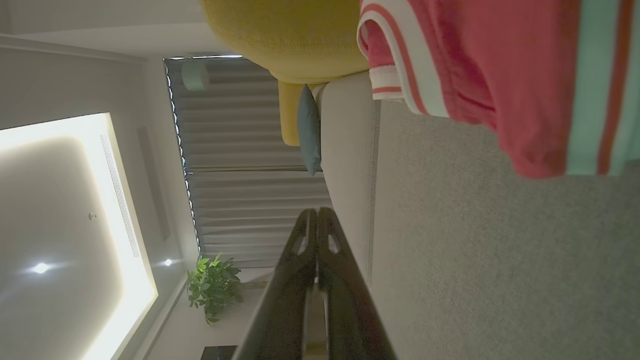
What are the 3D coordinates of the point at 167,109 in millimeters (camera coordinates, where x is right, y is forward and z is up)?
(-1957, 3684, 901)

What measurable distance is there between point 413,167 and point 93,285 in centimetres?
352.3

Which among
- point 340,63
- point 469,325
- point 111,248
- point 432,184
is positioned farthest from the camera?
point 111,248

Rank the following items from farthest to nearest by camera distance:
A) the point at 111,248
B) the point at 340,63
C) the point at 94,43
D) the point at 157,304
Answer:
the point at 157,304
the point at 111,248
the point at 94,43
the point at 340,63

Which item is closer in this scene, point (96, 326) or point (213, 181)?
point (96, 326)

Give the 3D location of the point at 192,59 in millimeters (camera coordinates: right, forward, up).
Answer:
(-1363, 3098, 1289)

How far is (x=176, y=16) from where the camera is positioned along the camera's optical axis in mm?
1651

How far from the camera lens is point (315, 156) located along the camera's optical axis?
1801mm

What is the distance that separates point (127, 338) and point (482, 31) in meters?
3.928

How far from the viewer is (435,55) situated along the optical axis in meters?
0.127

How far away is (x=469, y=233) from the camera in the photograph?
0.631ft

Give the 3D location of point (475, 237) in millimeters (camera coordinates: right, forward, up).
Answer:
(101, 185, -37)

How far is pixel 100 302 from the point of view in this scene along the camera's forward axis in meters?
2.770

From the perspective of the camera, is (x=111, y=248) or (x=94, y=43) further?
(x=111, y=248)

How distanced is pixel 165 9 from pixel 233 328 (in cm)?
317.0

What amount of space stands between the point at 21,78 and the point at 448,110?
2866 millimetres

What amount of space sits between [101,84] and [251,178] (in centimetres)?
194.5

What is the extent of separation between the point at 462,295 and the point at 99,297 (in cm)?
366.1

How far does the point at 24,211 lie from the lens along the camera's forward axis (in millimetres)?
2039

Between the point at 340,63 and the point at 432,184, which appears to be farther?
the point at 340,63

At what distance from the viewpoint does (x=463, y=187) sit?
7.78 inches

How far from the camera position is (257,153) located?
392.4 cm

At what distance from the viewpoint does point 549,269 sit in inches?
5.32
